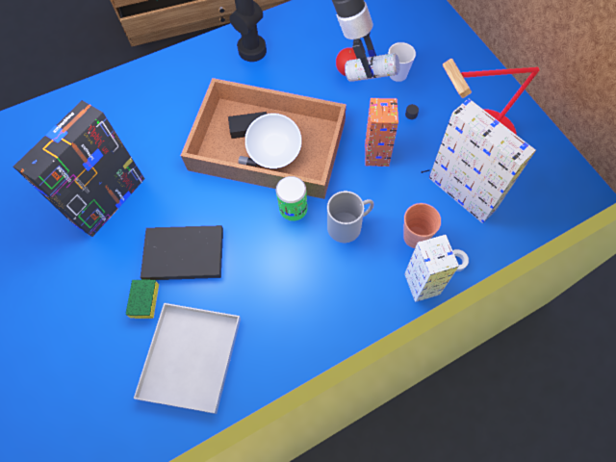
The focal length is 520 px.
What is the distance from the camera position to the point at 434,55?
157.8cm

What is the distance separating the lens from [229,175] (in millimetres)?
1396

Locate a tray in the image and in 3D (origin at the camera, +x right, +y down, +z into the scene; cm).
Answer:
(189, 358), at (-27.2, 29.4, 122.0)

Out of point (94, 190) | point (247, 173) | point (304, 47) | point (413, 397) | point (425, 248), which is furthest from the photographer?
point (413, 397)

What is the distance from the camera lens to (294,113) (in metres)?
1.495

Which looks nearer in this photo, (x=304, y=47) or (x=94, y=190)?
(x=94, y=190)

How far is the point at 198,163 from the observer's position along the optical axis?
1375 mm

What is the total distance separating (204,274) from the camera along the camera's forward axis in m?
1.281

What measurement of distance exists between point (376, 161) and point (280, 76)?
413mm

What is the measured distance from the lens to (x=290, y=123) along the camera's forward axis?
4.607 feet

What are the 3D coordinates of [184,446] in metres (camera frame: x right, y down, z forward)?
(-0.266, 0.465, 1.146)

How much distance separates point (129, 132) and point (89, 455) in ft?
2.719

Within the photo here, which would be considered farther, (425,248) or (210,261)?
(210,261)

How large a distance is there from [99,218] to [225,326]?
0.426 meters

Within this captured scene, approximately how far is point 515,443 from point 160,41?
7.638 ft

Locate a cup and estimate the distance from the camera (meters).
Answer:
(420, 223), 1.321 meters

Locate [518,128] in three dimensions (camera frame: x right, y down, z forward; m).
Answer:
(0.607, -0.297, 1.459)

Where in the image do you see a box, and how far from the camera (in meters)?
(182, 252), 1.307 meters

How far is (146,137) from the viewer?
1479 millimetres

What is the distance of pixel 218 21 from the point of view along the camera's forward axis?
2564 millimetres
